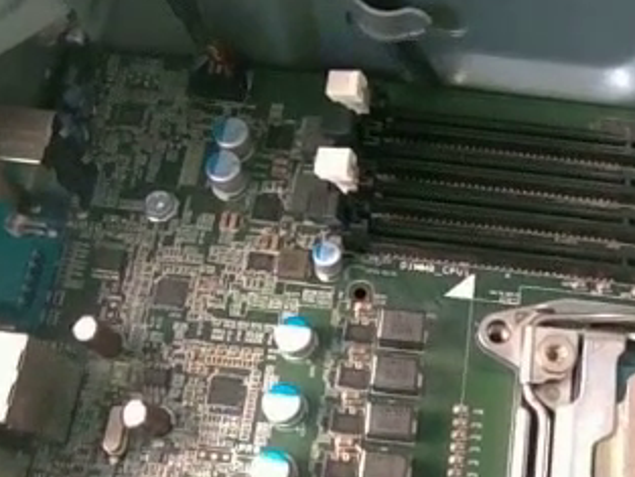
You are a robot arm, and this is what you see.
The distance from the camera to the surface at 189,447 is 17.7 centimeters.
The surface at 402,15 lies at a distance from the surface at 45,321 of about 10.5 centimeters.
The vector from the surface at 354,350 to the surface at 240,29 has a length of 8.2 centimeters.
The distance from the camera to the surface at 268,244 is 19.1 centimeters.
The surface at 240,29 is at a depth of 20.0 centimeters.
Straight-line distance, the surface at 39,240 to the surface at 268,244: 5.2 centimeters.
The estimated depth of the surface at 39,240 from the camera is 19.5 centimeters.
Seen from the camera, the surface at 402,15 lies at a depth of 18.3 centimeters.
